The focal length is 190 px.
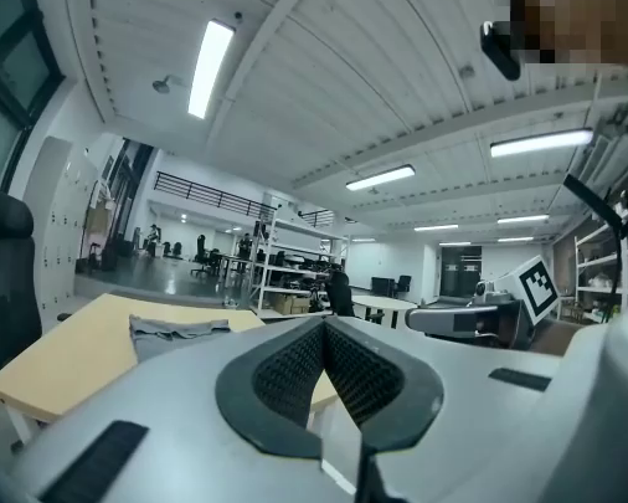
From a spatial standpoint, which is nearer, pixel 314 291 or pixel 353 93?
pixel 353 93

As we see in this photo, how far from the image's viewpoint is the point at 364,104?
5.309ft

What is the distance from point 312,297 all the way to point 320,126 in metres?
3.153

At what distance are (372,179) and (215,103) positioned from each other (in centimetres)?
242.2

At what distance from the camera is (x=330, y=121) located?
1965mm

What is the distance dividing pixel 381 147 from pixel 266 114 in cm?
160.6

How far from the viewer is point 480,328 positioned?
0.163 m

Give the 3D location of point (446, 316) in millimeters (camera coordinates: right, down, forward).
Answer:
(148, 77, 184)

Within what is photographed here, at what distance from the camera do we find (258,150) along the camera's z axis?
2861mm

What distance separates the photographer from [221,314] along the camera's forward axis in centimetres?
116.3

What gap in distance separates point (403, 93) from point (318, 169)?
2.074 m

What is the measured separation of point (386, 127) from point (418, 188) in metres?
1.886

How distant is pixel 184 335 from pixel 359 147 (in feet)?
9.183

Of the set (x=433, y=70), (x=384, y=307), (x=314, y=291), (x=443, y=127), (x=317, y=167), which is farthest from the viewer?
(x=314, y=291)

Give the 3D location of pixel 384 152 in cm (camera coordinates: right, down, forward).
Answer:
(95.2, -133.1, 222.0)

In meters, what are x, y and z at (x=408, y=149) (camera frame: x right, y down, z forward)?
(1.232, -1.294, 2.038)

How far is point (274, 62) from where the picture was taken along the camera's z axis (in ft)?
3.969

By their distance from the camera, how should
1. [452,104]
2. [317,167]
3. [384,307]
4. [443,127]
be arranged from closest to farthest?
1. [452,104]
2. [443,127]
3. [384,307]
4. [317,167]

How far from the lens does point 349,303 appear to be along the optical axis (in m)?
1.973

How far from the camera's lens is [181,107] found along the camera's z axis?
1796 mm

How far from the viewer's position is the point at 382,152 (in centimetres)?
223.7

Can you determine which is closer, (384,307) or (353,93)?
(353,93)
